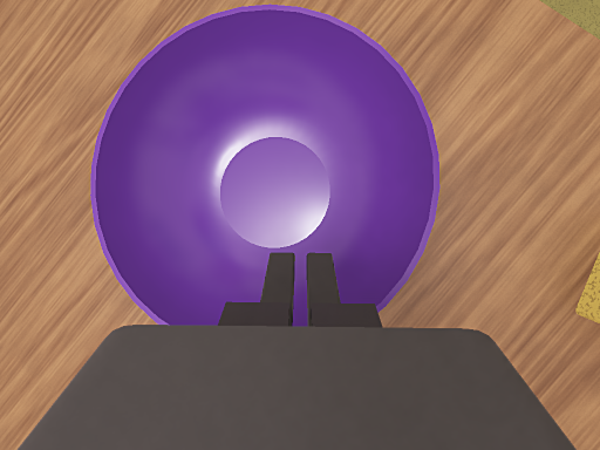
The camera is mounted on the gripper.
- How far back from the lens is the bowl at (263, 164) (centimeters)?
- 23.1cm
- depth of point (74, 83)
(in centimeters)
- 25.5cm
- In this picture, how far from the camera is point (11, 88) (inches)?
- 10.3in
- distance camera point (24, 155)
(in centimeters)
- 25.7cm
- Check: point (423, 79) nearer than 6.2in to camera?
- no
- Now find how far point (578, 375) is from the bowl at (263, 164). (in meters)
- 0.245m
